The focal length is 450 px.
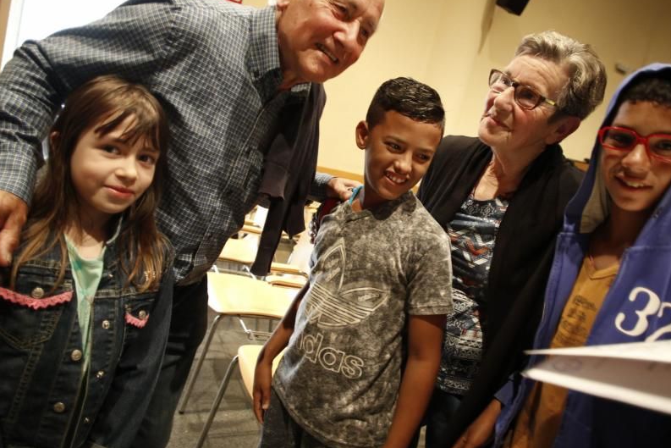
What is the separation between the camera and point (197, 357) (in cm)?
318

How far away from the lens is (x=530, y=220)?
4.10 ft

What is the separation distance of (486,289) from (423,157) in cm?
46

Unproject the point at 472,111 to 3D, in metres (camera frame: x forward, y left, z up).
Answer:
(5.89, -1.85, 1.51)

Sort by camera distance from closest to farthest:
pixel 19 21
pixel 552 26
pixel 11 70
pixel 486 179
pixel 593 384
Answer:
1. pixel 593 384
2. pixel 11 70
3. pixel 486 179
4. pixel 19 21
5. pixel 552 26

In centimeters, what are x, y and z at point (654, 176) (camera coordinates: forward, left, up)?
(88, -66, 10)

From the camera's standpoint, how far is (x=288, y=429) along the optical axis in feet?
3.84

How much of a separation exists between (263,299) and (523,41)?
194cm

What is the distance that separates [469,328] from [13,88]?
1253mm

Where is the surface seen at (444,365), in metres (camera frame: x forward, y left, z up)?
(1.34, -0.33, -0.42)

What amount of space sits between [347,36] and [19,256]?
854 mm

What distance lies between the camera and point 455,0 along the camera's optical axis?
17.2ft

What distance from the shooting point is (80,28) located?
41.7 inches

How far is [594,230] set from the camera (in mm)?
1078

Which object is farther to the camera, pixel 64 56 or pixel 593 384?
pixel 64 56

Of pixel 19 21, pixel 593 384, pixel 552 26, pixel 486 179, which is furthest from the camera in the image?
pixel 552 26

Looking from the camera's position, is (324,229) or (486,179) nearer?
(324,229)

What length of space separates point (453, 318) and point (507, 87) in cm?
73

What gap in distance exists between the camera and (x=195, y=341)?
148 cm

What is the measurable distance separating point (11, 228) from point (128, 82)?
39 cm

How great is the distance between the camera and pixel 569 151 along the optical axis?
22.7ft

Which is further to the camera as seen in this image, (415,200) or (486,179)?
(486,179)

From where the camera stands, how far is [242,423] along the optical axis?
8.91 ft
